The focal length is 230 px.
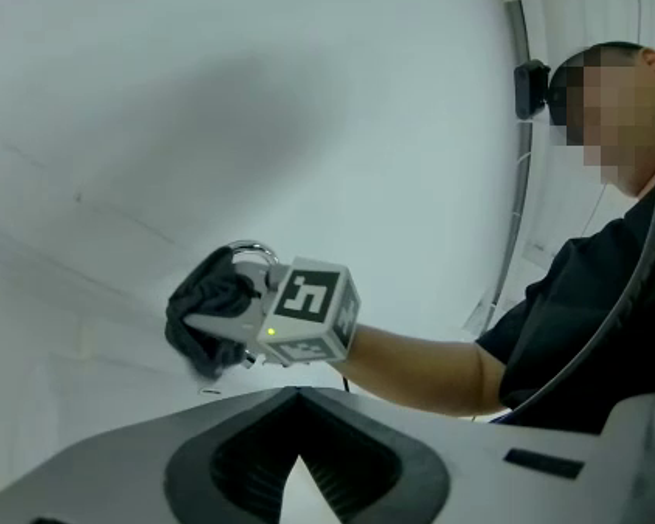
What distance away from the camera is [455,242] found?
3.833 ft

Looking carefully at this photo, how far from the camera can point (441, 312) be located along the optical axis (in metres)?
1.508

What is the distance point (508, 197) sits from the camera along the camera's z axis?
1.689 meters

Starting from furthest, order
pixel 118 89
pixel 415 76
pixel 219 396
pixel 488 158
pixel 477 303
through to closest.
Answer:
pixel 477 303
pixel 488 158
pixel 415 76
pixel 219 396
pixel 118 89

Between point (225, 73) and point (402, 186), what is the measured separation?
54.5cm

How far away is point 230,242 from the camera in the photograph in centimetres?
41.7

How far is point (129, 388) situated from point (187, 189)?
0.332m

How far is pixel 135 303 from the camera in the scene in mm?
334

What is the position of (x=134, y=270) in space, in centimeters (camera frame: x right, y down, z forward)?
(-32.4, 1.1, 31.7)

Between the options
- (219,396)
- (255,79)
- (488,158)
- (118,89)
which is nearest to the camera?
(118,89)

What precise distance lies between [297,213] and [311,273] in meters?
0.294

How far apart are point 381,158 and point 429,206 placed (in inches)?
13.78

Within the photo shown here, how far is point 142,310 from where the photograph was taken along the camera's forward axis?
34.3 cm

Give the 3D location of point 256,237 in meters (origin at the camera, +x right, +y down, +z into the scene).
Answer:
(-0.139, -0.049, 0.450)

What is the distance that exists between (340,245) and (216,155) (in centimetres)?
36.9

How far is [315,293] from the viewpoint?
203 millimetres

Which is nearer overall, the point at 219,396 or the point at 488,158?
the point at 219,396

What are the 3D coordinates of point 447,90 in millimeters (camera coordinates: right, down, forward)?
(409, -566, 653)

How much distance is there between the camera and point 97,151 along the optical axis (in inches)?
8.63

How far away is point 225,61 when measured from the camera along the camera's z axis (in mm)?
280

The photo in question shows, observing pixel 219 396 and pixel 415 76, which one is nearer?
pixel 219 396

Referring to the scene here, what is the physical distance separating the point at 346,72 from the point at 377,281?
612 mm

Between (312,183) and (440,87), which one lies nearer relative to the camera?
(312,183)
